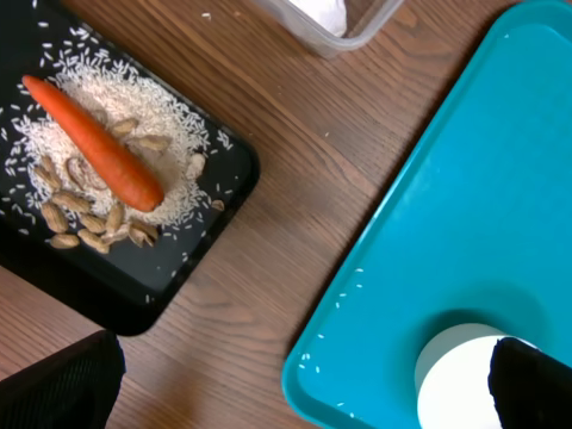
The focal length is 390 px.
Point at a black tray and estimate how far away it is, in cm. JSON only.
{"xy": [119, 286], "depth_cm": 33.3}
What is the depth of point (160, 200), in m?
0.292
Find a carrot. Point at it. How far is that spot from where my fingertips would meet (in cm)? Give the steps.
Where the fingertips would meet: pixel (304, 352), depth ≈ 9.5 cm
Carrot: pixel (124, 173), depth ≈ 28.2 cm
Forward = object depth − fingertip depth = 28.2 − 9.5 = 18.7 cm
Right of the fingertips ≈ -13.3 cm
Down from the fingertips ≈ -6.5 cm
Distance = √(forward² + right² + down²) = √(18.7² + (-13.3)² + (-6.5)²) = 23.9 cm
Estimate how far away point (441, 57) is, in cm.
31.3
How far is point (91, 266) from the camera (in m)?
0.327
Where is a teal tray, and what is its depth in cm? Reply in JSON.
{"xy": [487, 248], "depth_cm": 34.6}
